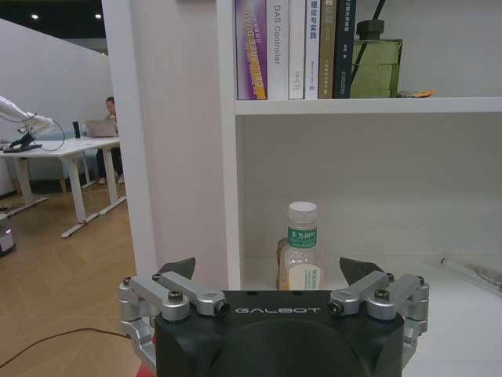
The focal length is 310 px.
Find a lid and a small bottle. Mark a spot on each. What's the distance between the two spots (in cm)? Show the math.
Lid: at (300, 211), depth ≈ 42.2 cm
Small bottle: at (300, 259), depth ≈ 43.1 cm
Difference across the image ≈ 6.7 cm
Depth difference = 43.1 - 42.2 = 0.9 cm
Total distance = sqrt(difference across the image^2 + depth difference^2) = sqrt(6.7^2 + 0.9^2) = 6.8 cm
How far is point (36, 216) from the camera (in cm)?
311.1
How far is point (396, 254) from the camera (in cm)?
71.4
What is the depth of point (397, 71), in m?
0.487
